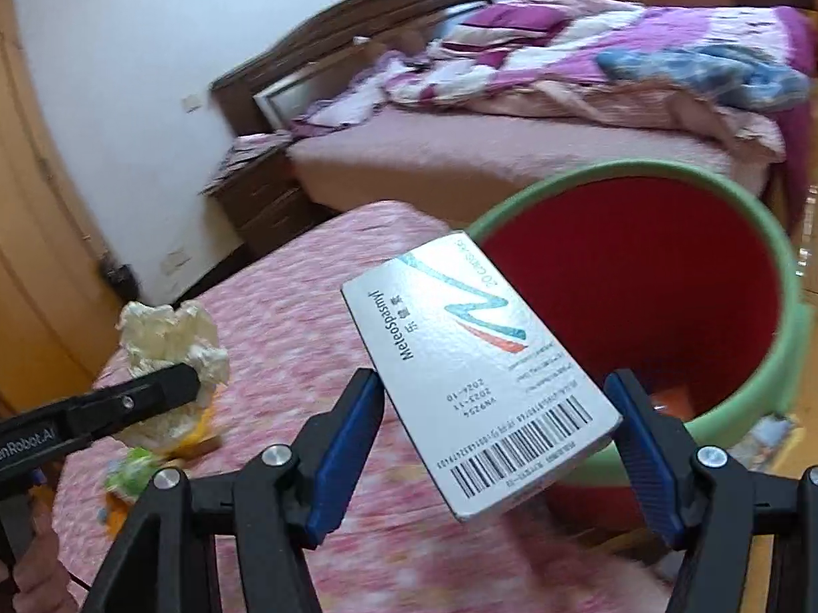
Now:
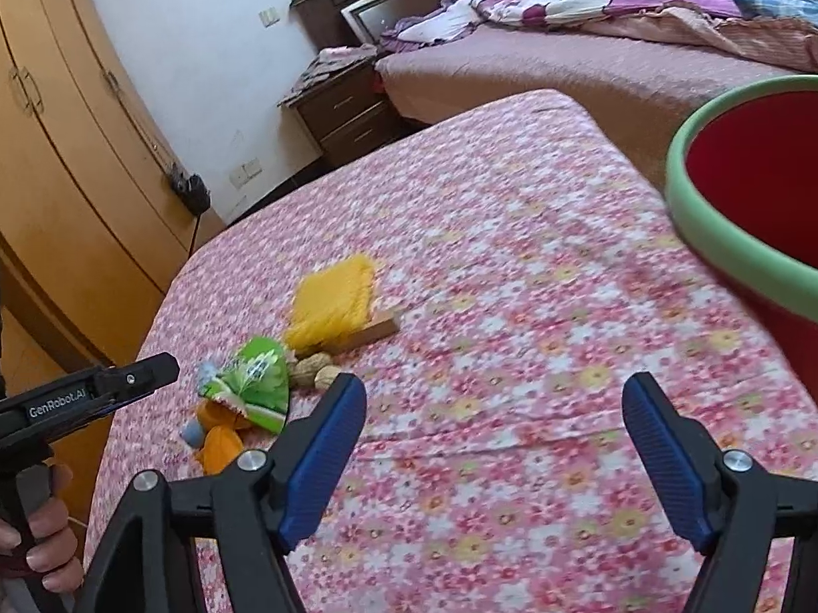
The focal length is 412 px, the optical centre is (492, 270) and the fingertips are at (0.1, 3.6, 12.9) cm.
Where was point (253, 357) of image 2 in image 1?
[135, 460]
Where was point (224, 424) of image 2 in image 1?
[118, 510]
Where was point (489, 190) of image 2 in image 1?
[303, 319]
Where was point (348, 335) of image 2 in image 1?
[191, 447]
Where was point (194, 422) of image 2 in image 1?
[105, 507]
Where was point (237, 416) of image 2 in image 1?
[123, 504]
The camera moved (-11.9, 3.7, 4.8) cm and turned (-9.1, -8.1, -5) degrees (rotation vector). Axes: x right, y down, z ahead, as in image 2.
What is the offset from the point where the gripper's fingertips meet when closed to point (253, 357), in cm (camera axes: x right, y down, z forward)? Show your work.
Same point in image 1: (135, 460)
Lens distortion: too large to triangulate
Depth ≈ 22.6 cm
Right of the camera ≈ -15.2 cm
Down from the camera ≈ 5.6 cm
Offset = (right, down, depth) - fingertips = (-15.2, 5.6, 22.6) - (0.1, 3.6, 12.9) = (-15.3, 2.0, 9.7) cm
Between the fingers? no
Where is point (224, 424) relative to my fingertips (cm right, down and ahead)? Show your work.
Same point in image 1: (118, 510)
Lens distortion: too large to triangulate
Depth ≈ 20.3 cm
Right of the camera ≈ -16.7 cm
Down from the camera ≈ 9.5 cm
Offset = (right, down, depth) - fingertips = (-16.7, 9.5, 20.3) - (0.1, 3.6, 12.9) = (-16.8, 5.9, 7.4) cm
Between the fingers? no
